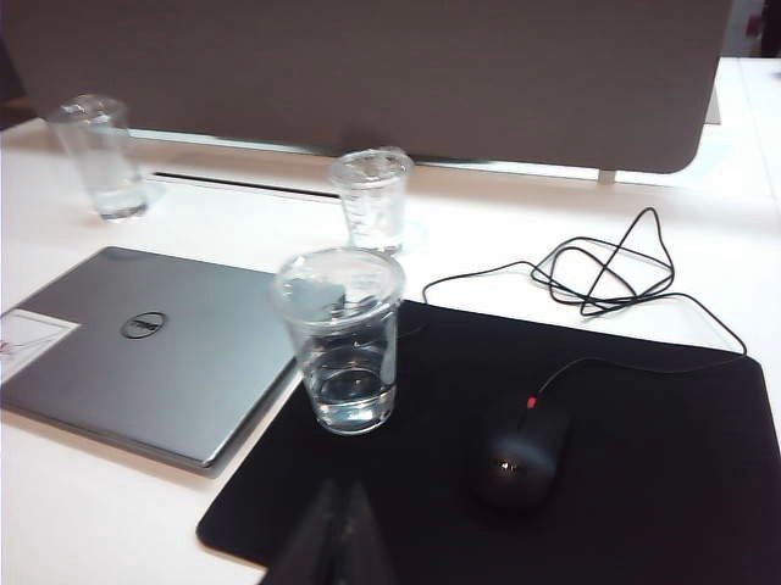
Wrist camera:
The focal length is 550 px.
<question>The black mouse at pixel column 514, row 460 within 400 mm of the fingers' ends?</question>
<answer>Yes.</answer>
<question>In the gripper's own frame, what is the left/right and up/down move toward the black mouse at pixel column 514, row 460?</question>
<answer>Right: 81 mm and down: 203 mm.</answer>
